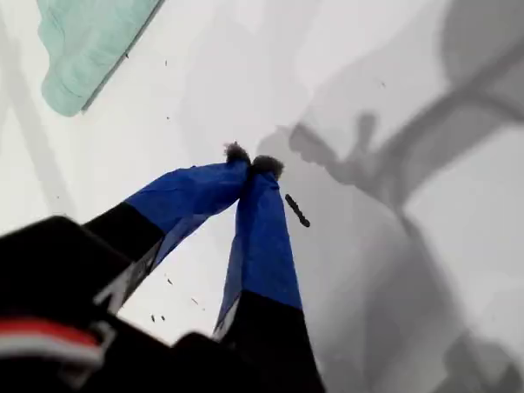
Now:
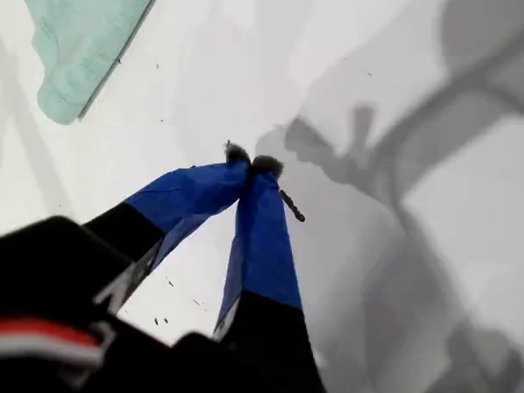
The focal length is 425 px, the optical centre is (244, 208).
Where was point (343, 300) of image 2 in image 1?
[344, 306]
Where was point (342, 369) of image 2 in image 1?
[340, 375]
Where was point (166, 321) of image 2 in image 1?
[163, 318]
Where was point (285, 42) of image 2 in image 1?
[296, 44]
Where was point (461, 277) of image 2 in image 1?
[464, 288]
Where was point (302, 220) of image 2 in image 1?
[307, 225]
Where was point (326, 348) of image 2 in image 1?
[325, 354]
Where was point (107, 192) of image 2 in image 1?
[108, 187]
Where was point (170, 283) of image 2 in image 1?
[169, 281]
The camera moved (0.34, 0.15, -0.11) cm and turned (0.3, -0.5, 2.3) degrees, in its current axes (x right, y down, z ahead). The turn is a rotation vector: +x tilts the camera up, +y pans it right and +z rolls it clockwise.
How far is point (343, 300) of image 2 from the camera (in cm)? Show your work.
Same point in image 1: (344, 306)
Lens distortion: small
Without the rotation = (344, 306) rotated by (-0.3, 0.5, -2.3) degrees = (352, 304)
Disparity in x = 352 - 343 = 9 px, too small to triangulate
Estimated depth: about 19.0 cm
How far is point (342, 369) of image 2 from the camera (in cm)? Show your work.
Same point in image 1: (340, 375)
Lens distortion: small
Without the rotation = (340, 375) rotated by (-0.3, 0.5, -2.3) degrees = (351, 374)
Disparity in x = 351 - 342 = 9 px, too small to triangulate
Estimated depth: about 19.7 cm
